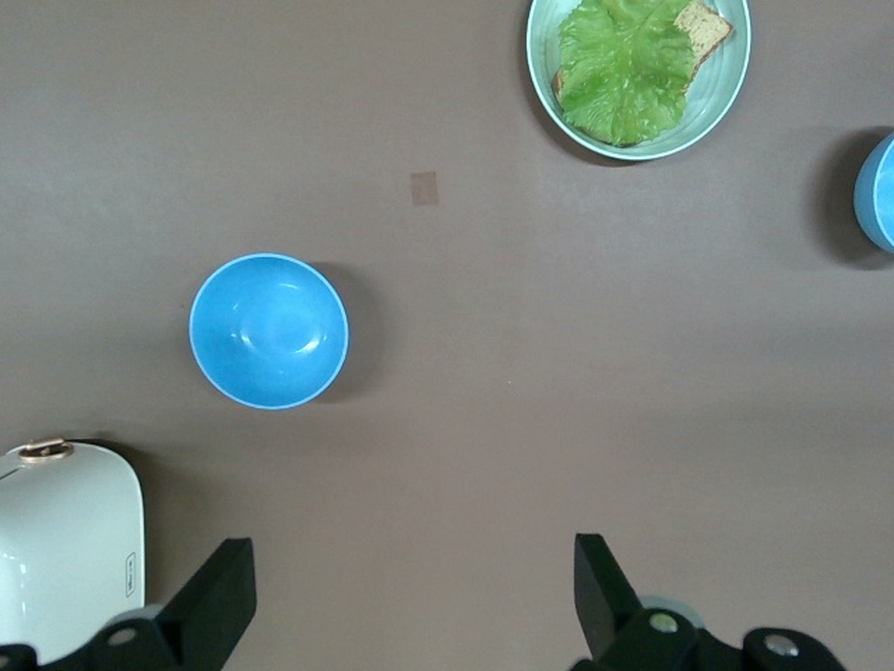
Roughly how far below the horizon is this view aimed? 82 deg
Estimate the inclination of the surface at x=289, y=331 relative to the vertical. 86 deg
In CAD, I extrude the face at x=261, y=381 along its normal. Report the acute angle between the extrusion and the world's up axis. 58 deg
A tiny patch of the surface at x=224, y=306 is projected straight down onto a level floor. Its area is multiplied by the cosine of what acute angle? 58 deg
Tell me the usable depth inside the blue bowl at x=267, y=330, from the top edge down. 0.046 meters
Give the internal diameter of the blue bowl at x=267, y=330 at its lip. 0.125 meters
